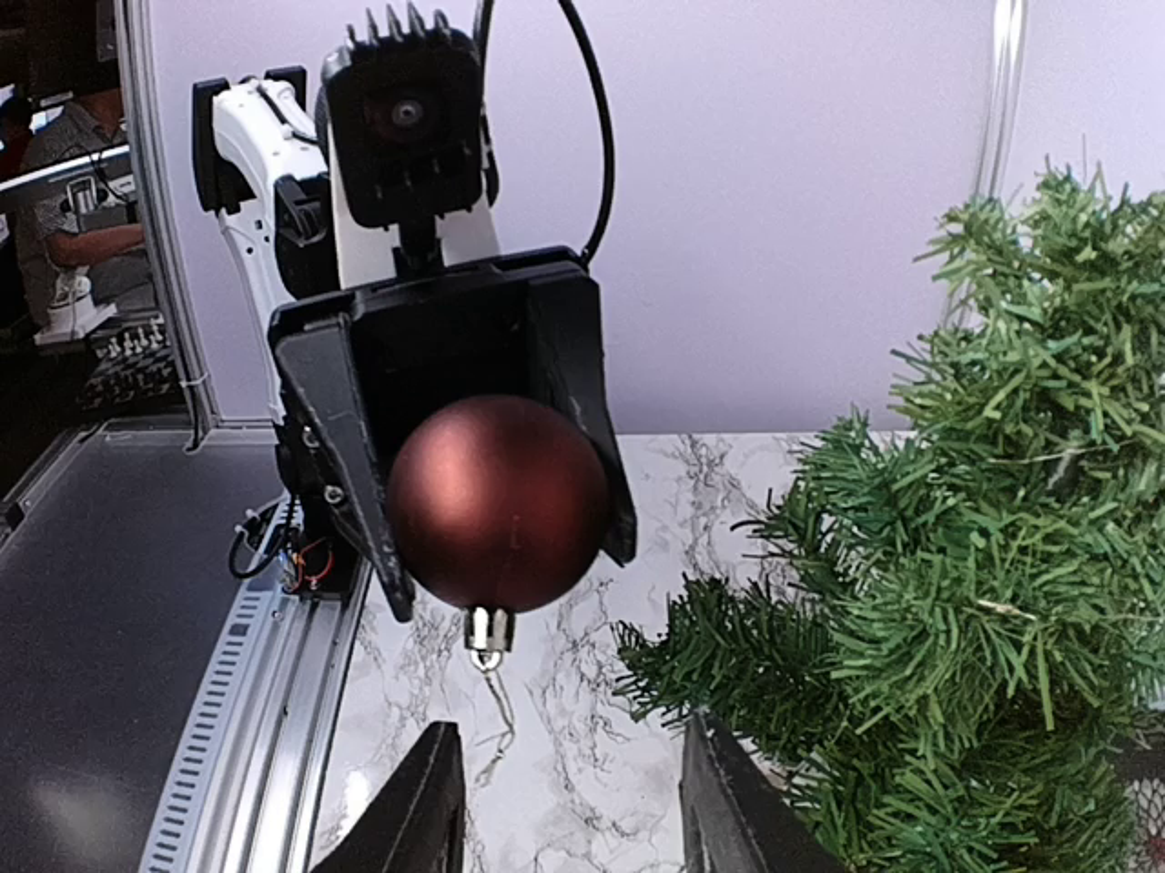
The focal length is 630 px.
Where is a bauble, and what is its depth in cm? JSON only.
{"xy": [497, 504], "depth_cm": 11.7}
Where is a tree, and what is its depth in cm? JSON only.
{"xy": [965, 621], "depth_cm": 11.4}
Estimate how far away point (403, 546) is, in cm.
12.5
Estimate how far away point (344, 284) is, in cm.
18.5
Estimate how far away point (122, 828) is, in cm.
31.8
